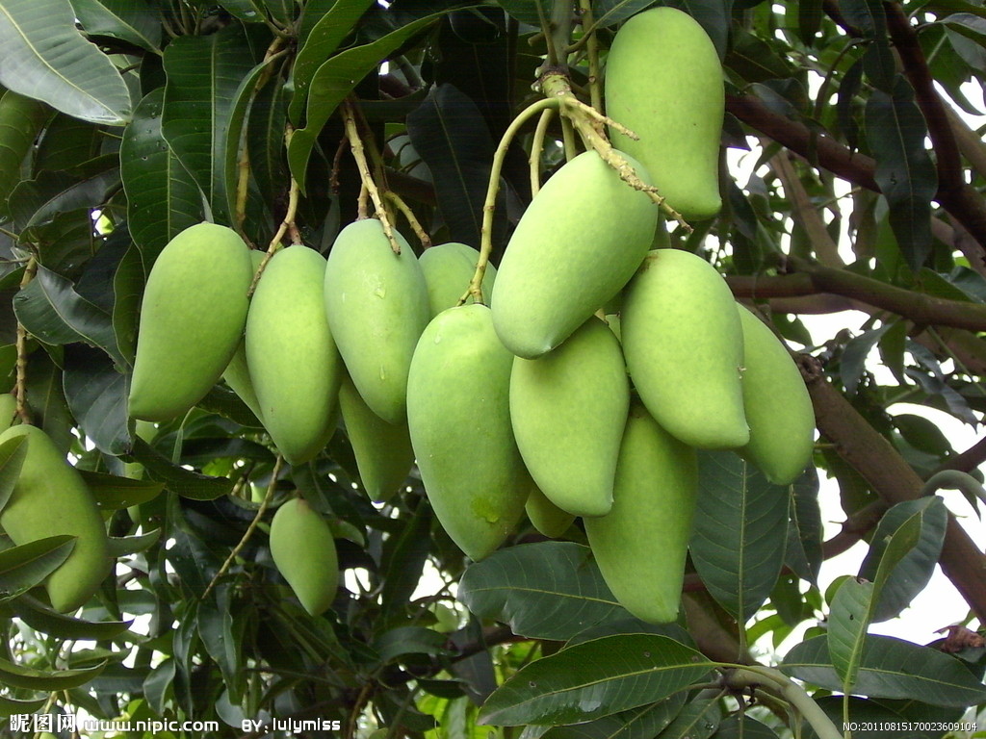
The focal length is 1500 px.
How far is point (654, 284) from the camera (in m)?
0.707
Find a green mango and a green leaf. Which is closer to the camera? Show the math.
Green mango: at (466, 429), depth: about 70.4 cm
Green leaf: at (594, 681), depth: about 87.9 cm
Depths: 70.4 < 87.9
Closer: green mango
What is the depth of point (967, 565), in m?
1.121
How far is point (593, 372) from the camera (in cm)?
69.9
